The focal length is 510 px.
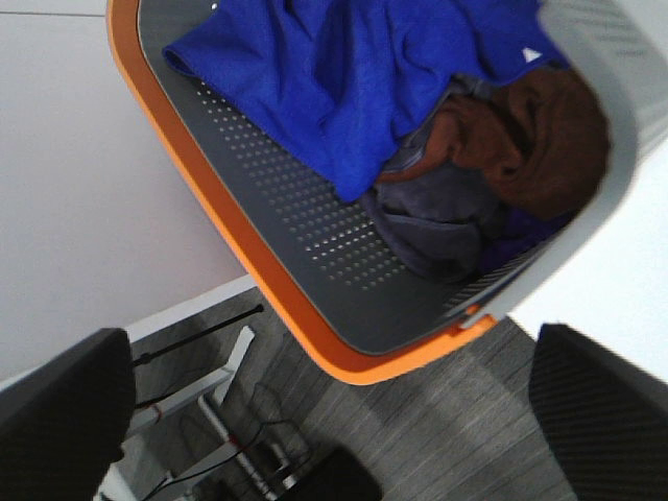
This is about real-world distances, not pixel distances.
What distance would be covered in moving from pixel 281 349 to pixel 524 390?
996 mm

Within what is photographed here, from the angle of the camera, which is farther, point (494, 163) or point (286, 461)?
point (286, 461)

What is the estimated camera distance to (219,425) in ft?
8.381

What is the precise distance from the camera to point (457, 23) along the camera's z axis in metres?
0.386

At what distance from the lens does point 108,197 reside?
1.434 ft

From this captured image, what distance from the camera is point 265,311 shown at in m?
2.031

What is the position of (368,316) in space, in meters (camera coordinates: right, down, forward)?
(0.028, 0.068, 0.390)

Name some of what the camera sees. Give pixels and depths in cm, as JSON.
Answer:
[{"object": "dark grey cloth", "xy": [438, 219], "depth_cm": 41.6}, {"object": "white tag", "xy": [531, 54], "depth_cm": 37.2}, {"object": "brown cloth", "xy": [522, 137], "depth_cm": 38.4}]

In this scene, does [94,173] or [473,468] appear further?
[473,468]

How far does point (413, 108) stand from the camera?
0.410 metres

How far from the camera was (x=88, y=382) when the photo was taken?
3.90 inches

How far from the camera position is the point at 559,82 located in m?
0.357

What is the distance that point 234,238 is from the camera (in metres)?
0.388

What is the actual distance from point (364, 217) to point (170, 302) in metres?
0.183

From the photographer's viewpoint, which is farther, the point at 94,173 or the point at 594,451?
the point at 94,173

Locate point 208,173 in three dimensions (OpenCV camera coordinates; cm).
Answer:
(-10.0, -4.3, 41.4)

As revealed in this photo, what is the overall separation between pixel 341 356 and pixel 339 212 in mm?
145

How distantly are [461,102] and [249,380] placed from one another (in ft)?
6.853
